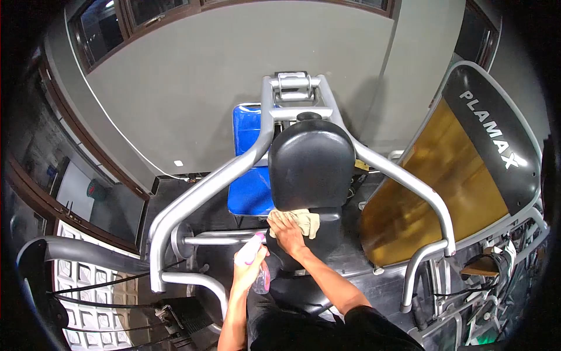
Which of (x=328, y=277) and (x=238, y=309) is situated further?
(x=328, y=277)

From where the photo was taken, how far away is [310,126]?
1.495ft

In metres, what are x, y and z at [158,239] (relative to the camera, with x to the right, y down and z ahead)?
(-0.367, 0.180, 0.427)

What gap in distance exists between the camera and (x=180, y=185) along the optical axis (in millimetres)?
1702

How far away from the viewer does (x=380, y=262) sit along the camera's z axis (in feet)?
3.864

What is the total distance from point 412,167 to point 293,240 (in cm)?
78.0

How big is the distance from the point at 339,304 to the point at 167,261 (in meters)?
1.024

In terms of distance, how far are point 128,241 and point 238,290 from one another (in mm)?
1757

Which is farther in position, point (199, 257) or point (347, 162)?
point (199, 257)

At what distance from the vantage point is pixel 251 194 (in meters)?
1.059

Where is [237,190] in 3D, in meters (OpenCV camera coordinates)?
(-0.258, 0.067, 1.069)

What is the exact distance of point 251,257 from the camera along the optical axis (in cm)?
36.3

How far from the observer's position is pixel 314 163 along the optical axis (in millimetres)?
445

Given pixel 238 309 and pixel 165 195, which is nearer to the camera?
pixel 238 309

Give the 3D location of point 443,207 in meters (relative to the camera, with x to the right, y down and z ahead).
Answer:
(0.566, 0.096, 0.423)

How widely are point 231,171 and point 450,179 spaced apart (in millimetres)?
1209

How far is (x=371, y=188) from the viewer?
5.412 ft

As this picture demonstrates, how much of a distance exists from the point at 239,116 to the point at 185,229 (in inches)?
33.30

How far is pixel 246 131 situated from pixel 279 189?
0.808 metres

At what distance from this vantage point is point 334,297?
0.375m

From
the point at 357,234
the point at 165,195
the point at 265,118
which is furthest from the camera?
the point at 165,195

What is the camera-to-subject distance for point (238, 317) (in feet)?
1.049

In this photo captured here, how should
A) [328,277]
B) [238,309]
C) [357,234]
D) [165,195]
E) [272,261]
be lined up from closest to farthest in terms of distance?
[238,309], [328,277], [272,261], [357,234], [165,195]
